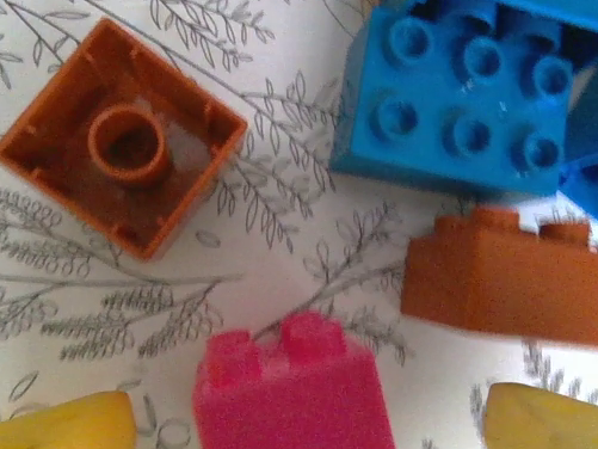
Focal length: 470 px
Using depth, how far is pixel column 382, row 282 from the orange lego at column 511, row 280, in cm?

About 3.3 centimetres, straight-line.

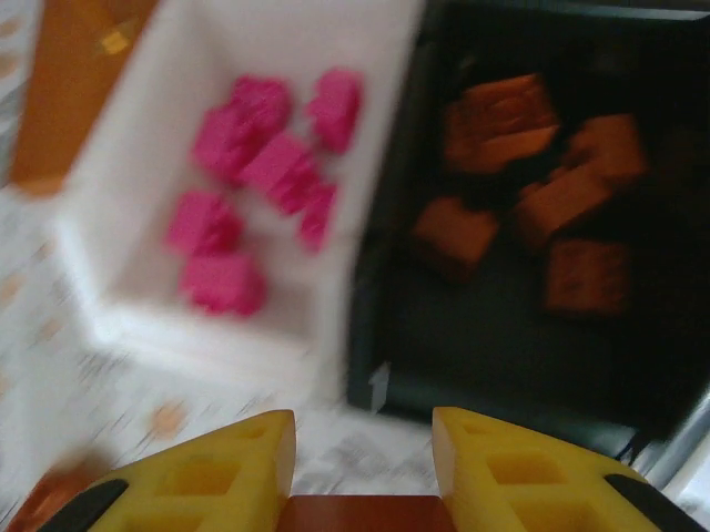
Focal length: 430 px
Using depth, how far is pixel column 610, row 59 from pixel column 421, row 459, in cm?

About 19.4 centimetres, straight-line.

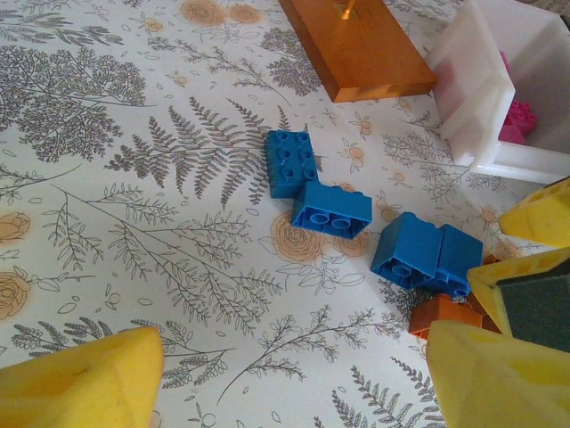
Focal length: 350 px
Using depth, how far is the matte white bin at column 476, row 88 from pixel column 392, row 174, in cm?

About 10.6 centimetres, straight-line.

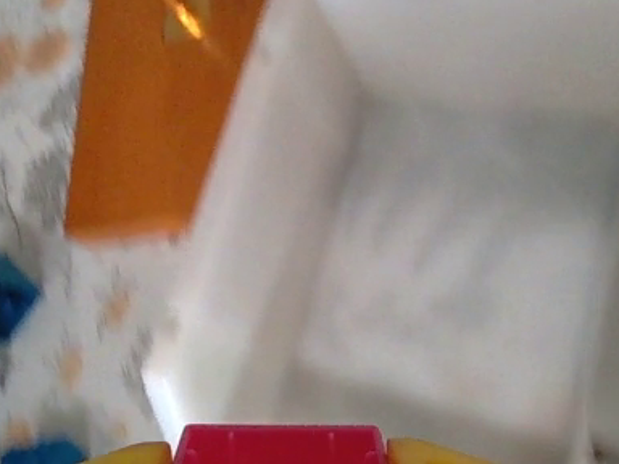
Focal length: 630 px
Using depth, how far is the blurred white container at column 473, row 252 from pixel column 340, row 418, in cm?

About 7.8 centimetres, straight-line.

